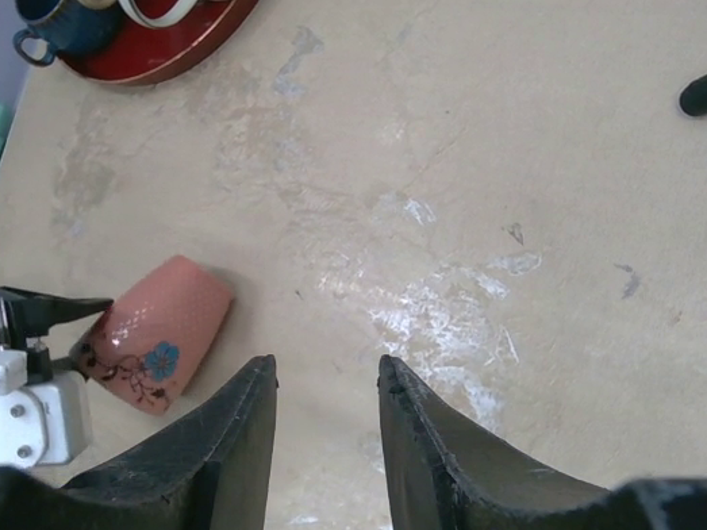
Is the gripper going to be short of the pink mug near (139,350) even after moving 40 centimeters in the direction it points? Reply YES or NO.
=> NO
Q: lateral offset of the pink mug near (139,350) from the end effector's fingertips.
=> left 12.8 centimeters
